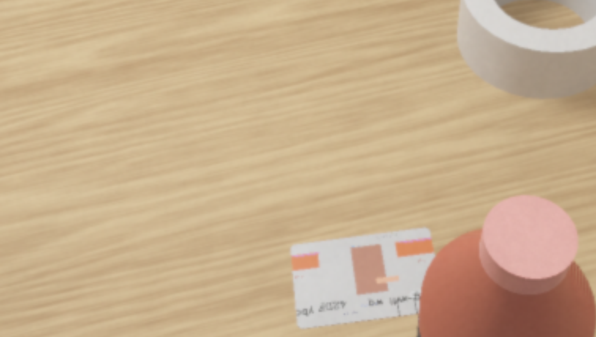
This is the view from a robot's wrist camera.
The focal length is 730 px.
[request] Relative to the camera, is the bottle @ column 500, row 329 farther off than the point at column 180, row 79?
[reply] No.
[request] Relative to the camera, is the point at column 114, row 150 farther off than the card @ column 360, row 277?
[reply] Yes.
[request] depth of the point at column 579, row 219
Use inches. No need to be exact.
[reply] 17 inches.
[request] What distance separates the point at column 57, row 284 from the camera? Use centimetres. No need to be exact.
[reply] 46 centimetres.
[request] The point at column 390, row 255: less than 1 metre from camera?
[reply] Yes.
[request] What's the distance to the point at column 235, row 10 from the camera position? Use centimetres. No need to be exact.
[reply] 57 centimetres.
